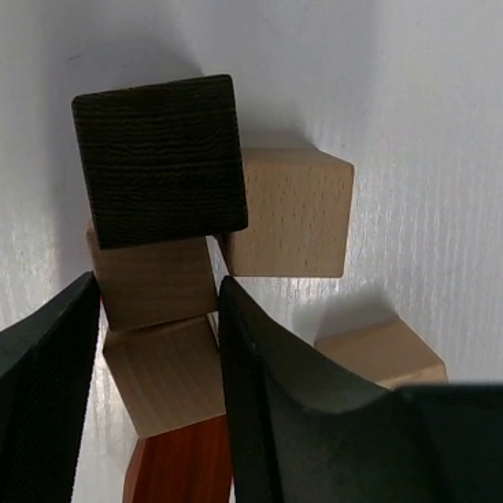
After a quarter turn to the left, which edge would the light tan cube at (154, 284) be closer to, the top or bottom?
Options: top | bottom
bottom
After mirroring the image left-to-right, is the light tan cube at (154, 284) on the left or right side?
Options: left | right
right
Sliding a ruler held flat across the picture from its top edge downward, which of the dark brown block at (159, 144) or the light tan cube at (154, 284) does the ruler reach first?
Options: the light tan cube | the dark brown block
the dark brown block
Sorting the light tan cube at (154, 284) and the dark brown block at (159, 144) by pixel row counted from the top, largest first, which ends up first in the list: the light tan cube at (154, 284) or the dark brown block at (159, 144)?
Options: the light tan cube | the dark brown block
the light tan cube
